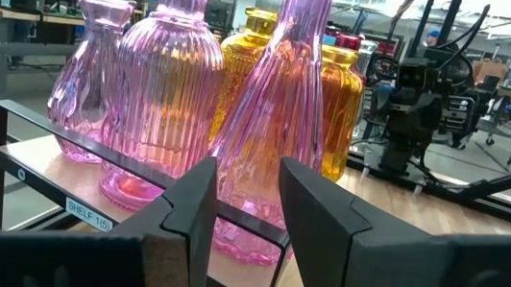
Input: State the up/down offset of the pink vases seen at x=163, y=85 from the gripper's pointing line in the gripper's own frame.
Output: Estimate: 1.5 cm up.
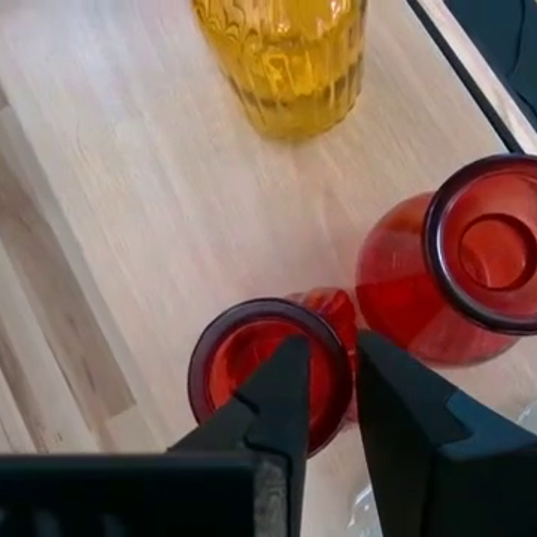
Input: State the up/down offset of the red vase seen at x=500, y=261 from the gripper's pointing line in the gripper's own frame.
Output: Estimate: 1.5 cm up.
